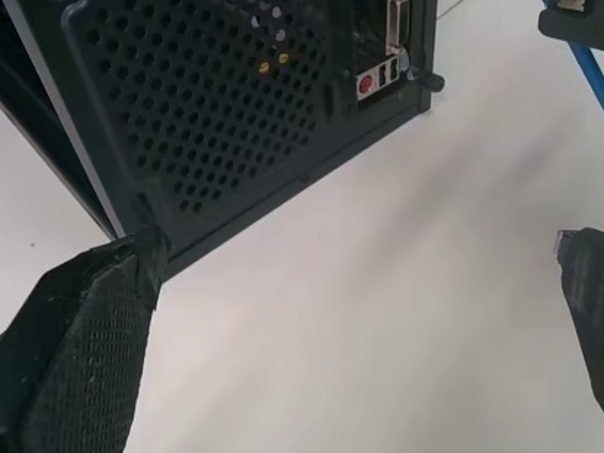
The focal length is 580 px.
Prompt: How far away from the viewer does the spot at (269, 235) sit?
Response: roughly 10.5 in

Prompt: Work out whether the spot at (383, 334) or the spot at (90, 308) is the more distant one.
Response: the spot at (383, 334)

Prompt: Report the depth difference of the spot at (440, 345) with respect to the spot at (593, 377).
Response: roughly 5.2 in

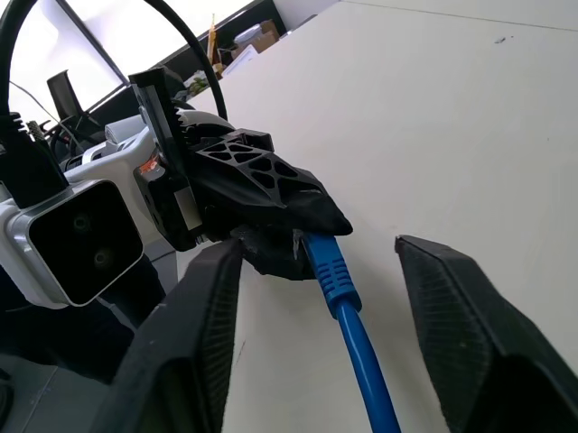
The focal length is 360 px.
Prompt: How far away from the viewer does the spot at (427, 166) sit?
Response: roughly 9.8 in

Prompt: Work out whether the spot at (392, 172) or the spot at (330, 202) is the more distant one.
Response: the spot at (392, 172)

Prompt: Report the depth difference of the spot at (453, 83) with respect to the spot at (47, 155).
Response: roughly 5.9 in

